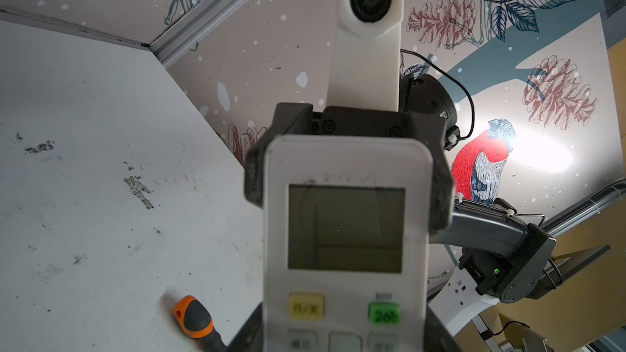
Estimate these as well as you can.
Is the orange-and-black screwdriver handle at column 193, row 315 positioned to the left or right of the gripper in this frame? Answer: Left.
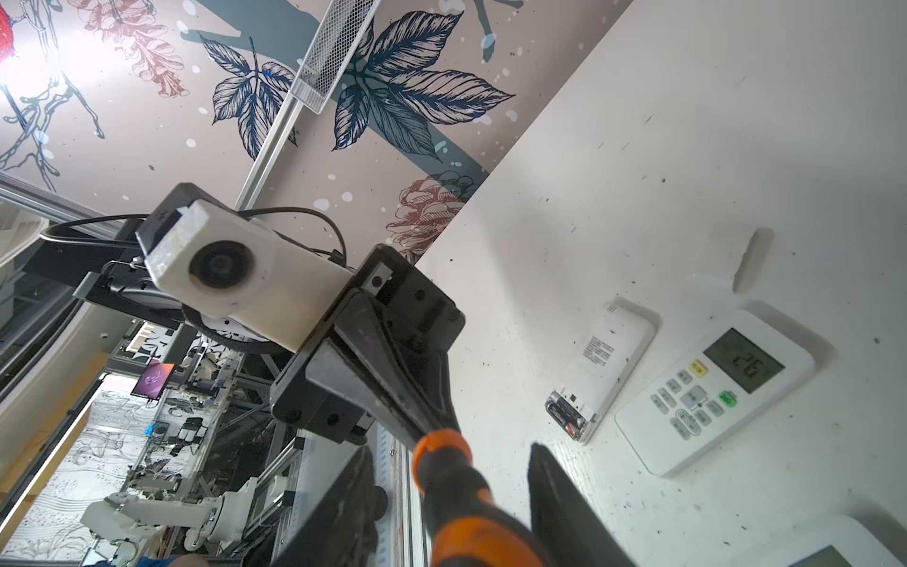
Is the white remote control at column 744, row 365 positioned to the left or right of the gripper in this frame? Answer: Right.
